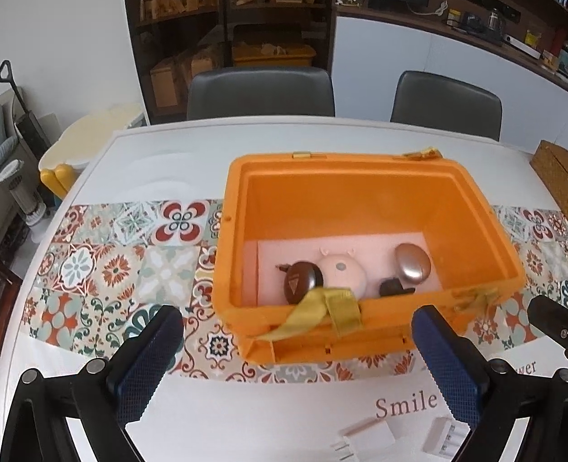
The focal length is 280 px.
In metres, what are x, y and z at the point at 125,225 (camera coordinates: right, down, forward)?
(-0.283, -0.010, 0.438)

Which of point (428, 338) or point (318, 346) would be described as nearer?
point (428, 338)

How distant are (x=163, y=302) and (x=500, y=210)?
646mm

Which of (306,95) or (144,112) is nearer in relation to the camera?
(306,95)

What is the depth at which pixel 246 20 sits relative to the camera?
1.23m

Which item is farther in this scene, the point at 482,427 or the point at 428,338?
the point at 428,338

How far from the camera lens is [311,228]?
0.38 m

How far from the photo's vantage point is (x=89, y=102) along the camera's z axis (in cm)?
132.2

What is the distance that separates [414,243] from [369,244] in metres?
0.07

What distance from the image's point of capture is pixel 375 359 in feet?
0.98

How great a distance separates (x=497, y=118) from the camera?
2.037ft

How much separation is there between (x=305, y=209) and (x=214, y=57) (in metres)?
1.10

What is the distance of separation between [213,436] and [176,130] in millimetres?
652

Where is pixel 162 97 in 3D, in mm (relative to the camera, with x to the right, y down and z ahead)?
(-598, -646, 1155)

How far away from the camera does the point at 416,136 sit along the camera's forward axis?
625 mm

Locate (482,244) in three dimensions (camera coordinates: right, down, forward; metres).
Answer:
(0.222, 0.016, 0.255)

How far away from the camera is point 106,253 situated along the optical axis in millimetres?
398

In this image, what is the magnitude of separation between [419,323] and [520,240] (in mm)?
514

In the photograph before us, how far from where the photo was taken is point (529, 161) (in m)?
0.60

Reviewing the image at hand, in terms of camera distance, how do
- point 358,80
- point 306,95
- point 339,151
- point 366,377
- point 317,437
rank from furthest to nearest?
point 358,80
point 306,95
point 339,151
point 366,377
point 317,437

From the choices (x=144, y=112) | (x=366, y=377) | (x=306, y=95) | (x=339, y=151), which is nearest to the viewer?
(x=366, y=377)

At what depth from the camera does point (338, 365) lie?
11.68 inches

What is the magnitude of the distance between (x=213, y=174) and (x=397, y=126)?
480 millimetres
